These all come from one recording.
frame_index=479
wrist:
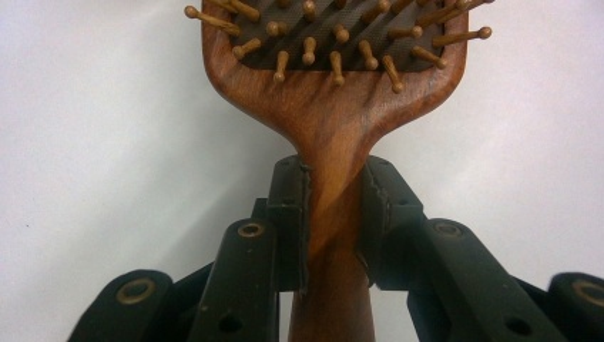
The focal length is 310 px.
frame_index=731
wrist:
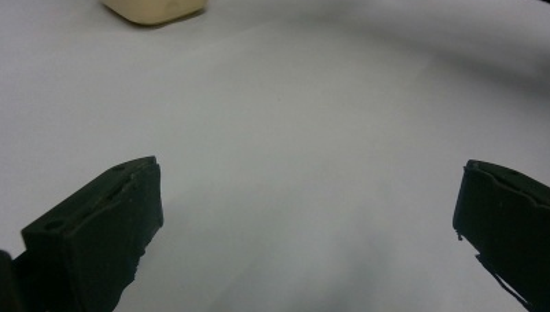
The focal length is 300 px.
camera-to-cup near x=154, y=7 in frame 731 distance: 24.4cm
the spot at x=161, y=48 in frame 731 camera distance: 24.2cm
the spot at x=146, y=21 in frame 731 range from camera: 24.9cm
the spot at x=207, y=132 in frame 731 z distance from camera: 18.7cm
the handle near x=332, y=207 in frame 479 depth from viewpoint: 8.7cm
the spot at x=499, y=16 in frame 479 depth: 19.5cm
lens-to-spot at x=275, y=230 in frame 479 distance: 7.0cm
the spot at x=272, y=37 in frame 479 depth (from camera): 7.8cm
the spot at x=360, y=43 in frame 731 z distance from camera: 28.4cm
